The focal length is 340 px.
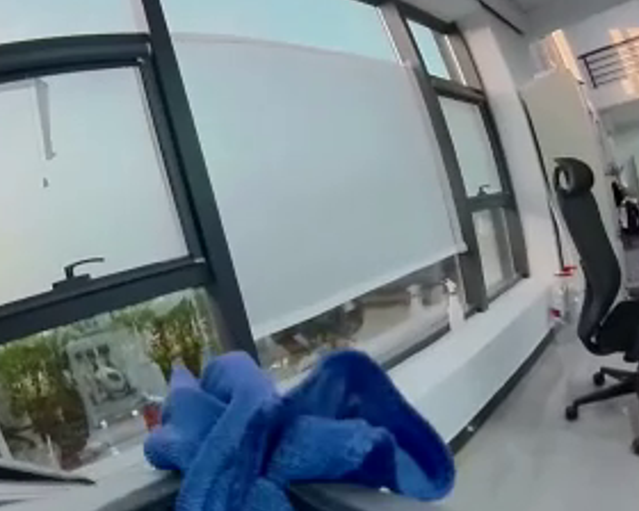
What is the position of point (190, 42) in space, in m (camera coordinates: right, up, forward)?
(-0.471, 0.874, 1.229)

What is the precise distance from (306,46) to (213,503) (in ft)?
6.296

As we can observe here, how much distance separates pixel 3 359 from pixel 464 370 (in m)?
1.755

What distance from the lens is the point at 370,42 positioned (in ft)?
6.715

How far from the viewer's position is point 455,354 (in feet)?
5.248

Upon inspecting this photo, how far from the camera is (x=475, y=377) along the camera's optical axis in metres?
1.538

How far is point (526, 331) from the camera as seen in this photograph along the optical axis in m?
2.001

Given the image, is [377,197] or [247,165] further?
[377,197]

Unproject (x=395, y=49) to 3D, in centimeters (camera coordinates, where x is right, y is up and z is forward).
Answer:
(54.3, 136.1, 220.2)

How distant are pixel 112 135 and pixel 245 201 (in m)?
0.520

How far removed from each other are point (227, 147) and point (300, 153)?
1.134 ft

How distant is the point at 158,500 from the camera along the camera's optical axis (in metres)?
0.068

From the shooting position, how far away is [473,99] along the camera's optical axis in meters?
2.618

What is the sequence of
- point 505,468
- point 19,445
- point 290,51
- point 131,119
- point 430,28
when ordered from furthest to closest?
point 430,28, point 290,51, point 505,468, point 131,119, point 19,445

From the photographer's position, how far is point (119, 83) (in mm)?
1012

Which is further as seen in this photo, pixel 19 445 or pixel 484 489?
pixel 484 489

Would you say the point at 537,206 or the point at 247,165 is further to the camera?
the point at 537,206

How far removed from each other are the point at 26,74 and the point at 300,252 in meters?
1.175

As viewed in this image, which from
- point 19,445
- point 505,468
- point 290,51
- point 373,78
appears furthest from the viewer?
point 373,78

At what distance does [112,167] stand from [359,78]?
4.635 feet

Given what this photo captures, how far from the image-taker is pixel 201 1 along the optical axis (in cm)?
131.6

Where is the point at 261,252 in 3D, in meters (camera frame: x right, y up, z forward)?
(-0.215, 0.015, 1.284)

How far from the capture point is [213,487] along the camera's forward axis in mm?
79
